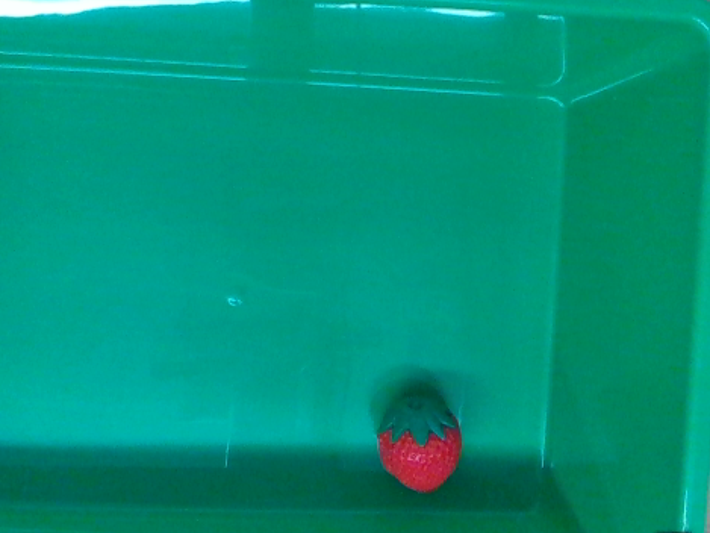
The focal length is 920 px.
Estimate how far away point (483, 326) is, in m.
0.29
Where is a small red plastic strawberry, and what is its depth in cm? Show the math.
Position in the image: (420, 436)
Edges: (420, 394), (420, 491)
Size in the image = 491 - 394 = 97 px
Real size ≈ 2.9 cm
Depth = focal length * real size / size in the image = 920 * 2.9 / 97 = 27.5 cm
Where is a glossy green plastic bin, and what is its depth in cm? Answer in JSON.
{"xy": [180, 206], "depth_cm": 28.2}
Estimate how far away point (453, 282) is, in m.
0.29
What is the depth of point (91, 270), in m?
0.28
